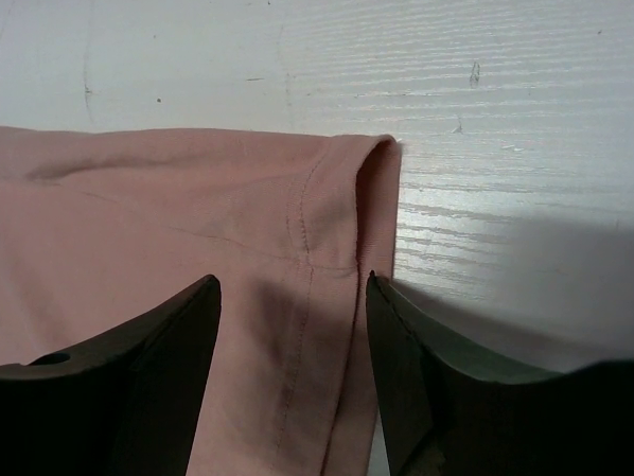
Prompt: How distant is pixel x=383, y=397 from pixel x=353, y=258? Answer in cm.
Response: I get 5.4 cm.

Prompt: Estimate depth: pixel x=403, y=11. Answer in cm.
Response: I'd say 15.3 cm.

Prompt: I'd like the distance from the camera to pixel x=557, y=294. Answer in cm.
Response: Around 13.0 cm.

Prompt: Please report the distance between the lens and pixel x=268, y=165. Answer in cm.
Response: 17.1 cm.

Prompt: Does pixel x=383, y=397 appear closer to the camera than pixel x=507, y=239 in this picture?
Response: Yep

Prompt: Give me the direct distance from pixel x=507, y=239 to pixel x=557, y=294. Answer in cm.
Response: Just about 2.2 cm.

